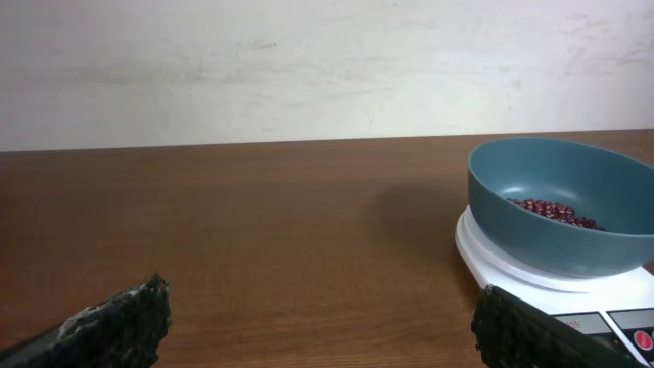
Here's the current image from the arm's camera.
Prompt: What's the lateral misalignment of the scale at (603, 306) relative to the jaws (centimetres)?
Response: right: 22.7

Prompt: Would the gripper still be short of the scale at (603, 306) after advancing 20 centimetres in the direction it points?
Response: no

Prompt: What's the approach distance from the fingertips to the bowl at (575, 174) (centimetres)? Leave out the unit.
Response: 25.0

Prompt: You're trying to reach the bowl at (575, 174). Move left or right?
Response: right

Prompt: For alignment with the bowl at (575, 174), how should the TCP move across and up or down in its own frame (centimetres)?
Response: right: 26.5 and down: 7.2

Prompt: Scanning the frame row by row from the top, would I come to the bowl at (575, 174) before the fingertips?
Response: yes

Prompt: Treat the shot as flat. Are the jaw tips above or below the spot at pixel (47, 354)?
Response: above

